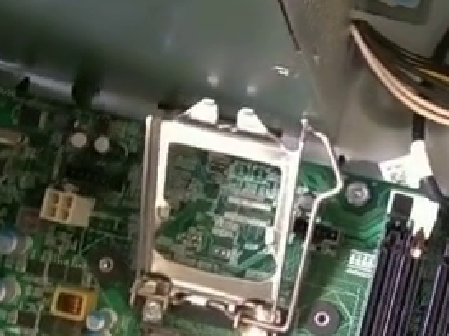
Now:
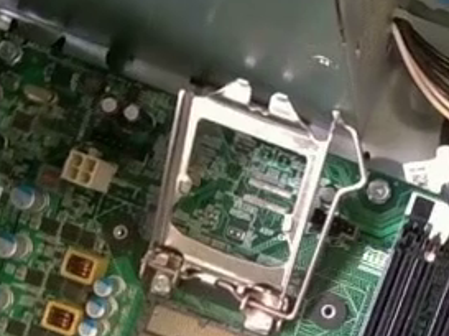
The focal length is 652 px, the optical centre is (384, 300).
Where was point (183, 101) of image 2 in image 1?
[151, 127]
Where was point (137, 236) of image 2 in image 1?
[123, 266]
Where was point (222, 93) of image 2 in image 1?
[189, 114]
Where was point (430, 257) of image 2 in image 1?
[416, 253]
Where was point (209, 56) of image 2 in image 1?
[173, 80]
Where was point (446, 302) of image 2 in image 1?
[437, 296]
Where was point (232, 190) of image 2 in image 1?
[212, 209]
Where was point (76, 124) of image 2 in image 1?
[50, 162]
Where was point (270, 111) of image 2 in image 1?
[238, 126]
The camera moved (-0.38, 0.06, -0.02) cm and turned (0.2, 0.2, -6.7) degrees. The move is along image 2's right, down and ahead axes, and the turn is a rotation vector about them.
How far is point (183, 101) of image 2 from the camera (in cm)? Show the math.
Same point in image 1: (151, 127)
Lens distortion: small
With the camera's turn undone = (151, 127) rotated by (-0.2, -0.2, 6.7) degrees = (170, 103)
Parallax in x = 170 − 183 = -13 px
Pixels from centre = 170 − 384 = -214 px
Depth = (focal length × move right − pixels from centre × move ahead) ÷ parallax = (652 × (-0.38) − (-214) × (-0.02)) ÷ (-13) = (-247.76 − 4.28) ÷ (-13) = -252.04 ÷ (-13) = 19.4 cm
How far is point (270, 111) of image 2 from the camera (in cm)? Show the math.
Same point in image 1: (238, 126)
Lens distortion: small
With the camera's turn undone = (238, 126) rotated by (-0.2, -0.2, 6.7) degrees = (257, 112)
Parallax in x = 257 − 270 = -13 px
Pixels from centre = 257 − 384 = -127 px
Depth = (focal length × move right − pixels from centre × move ahead) ÷ parallax = (652 × (-0.38) − (-127) × (-0.02)) ÷ (-13) = (-247.76 − 2.54) ÷ (-13) = -250.3 ÷ (-13) = 19.3 cm
